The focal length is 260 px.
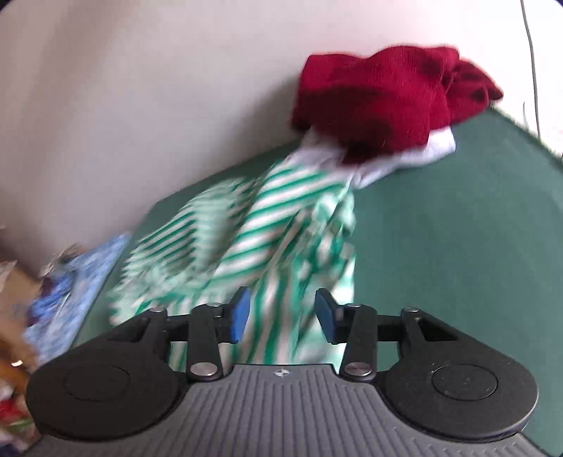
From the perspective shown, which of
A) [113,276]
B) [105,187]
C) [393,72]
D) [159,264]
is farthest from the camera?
[105,187]

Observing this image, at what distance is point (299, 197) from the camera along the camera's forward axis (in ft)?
0.935

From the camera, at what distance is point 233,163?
0.562m

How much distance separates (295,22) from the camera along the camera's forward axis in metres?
0.352

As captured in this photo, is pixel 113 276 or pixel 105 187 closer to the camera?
pixel 113 276

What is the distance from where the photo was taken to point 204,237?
1.093 ft

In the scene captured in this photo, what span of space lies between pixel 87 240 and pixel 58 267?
0.724 feet

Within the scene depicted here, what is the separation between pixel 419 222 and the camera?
8.47 inches

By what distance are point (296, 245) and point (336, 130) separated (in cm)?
16.2

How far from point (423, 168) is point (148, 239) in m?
0.412

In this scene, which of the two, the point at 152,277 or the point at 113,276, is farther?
the point at 113,276

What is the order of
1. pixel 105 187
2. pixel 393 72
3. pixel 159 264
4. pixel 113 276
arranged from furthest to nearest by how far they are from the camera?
pixel 105 187
pixel 113 276
pixel 159 264
pixel 393 72

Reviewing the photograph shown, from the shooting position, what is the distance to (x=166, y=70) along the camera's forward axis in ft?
1.389

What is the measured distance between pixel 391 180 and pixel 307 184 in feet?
0.314

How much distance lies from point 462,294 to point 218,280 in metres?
0.229

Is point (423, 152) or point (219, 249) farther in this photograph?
point (219, 249)

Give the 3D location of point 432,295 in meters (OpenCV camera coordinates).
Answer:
(0.108, 0.046, 0.163)

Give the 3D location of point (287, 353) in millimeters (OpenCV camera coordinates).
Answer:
(3, 78, 155)

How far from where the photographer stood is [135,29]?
352 mm

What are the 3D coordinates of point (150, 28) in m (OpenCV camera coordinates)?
(-0.260, -0.403, 0.356)

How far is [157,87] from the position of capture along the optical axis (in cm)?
44.9

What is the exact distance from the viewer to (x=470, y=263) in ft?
0.528

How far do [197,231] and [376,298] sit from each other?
24.2cm
